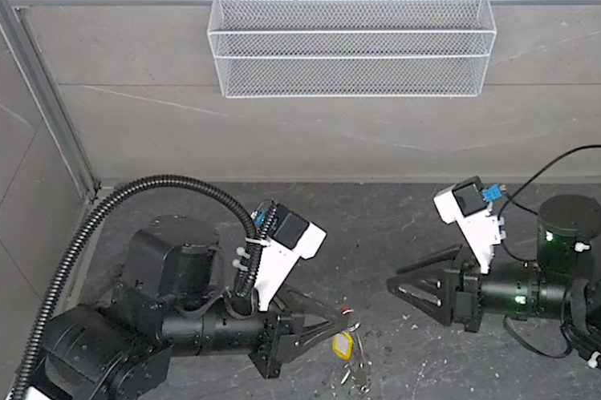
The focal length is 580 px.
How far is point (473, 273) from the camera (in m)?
0.566
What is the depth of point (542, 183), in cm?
122.7
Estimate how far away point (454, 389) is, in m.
0.943
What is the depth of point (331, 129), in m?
1.165
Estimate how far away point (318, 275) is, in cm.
108.3
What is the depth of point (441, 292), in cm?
60.2
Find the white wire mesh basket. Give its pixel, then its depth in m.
(387, 50), 0.900 m
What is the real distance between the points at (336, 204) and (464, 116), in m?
0.308
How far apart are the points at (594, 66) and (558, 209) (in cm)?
64.5
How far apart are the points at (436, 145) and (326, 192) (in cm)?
24.6
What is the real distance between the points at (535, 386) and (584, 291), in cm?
47.0
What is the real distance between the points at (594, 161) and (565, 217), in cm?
79.5
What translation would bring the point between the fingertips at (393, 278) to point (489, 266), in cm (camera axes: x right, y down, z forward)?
9.3, -1.7, -5.5
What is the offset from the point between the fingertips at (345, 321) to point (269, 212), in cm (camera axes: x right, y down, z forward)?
-6.7, -10.8, -8.8
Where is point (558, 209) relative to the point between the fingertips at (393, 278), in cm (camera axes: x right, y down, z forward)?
14.2, -7.2, -11.2
